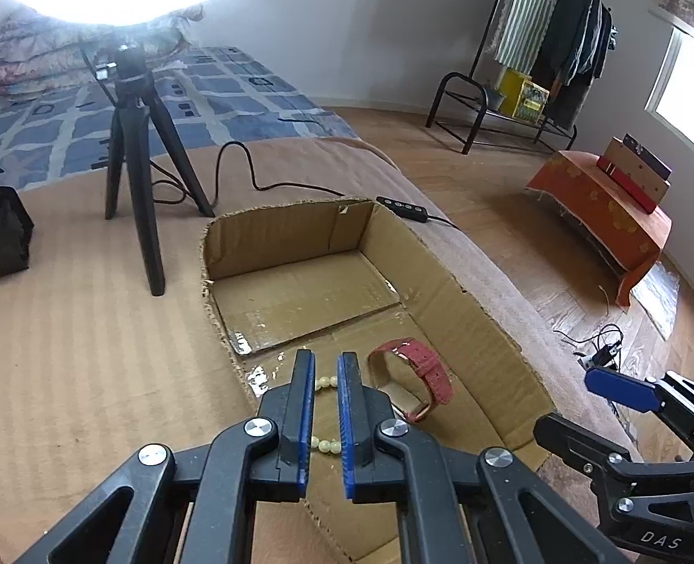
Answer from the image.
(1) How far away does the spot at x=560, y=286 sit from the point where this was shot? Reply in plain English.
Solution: From the viewpoint of this photo, the spot at x=560, y=286 is 102.7cm away.
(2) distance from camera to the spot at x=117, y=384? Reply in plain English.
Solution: The spot at x=117, y=384 sits 19.2cm from the camera.
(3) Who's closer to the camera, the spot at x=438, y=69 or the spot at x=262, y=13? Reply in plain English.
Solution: Comparing the spot at x=438, y=69 with the spot at x=262, y=13, the nearer to the camera is the spot at x=262, y=13.
